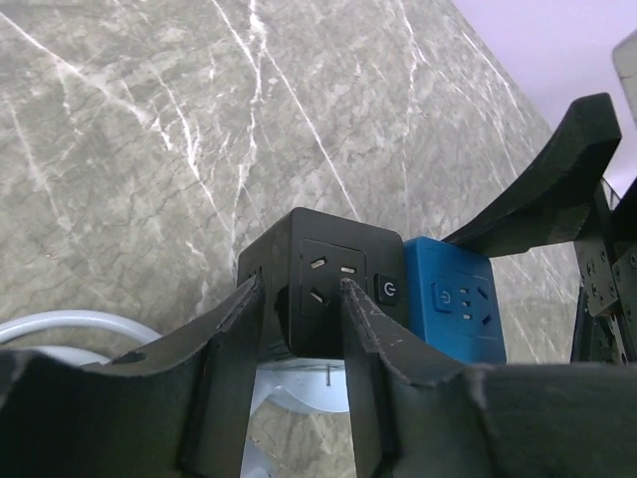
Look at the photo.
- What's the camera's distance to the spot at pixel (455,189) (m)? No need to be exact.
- 0.38 metres.
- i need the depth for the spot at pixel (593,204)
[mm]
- 165 millimetres.
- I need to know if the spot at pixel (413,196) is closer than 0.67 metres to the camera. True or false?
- True.
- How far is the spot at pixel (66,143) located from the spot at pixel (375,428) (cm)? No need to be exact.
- 21 centimetres.
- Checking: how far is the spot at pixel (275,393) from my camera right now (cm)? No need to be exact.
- 21 centimetres.
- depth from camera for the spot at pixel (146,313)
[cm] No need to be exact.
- 19 centimetres.
